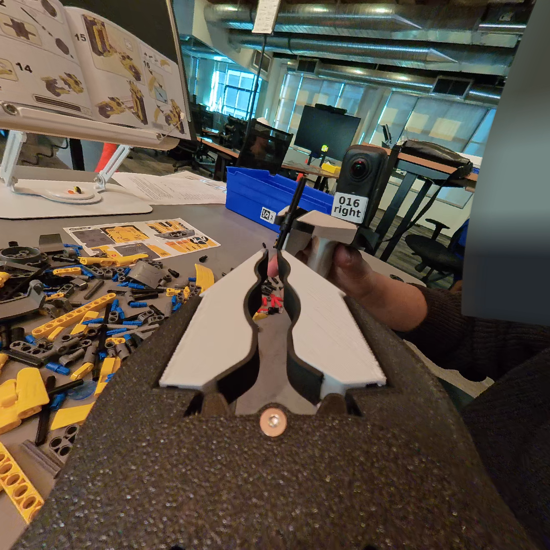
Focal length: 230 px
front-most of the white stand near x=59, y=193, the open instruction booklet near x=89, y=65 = The open instruction booklet.
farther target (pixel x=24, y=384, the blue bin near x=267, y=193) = The blue bin near x=267, y=193.
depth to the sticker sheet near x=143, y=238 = 37.8 centimetres.
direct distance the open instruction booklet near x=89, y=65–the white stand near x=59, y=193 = 20.3 centimetres.
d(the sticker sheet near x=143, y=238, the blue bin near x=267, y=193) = 29.4 centimetres.
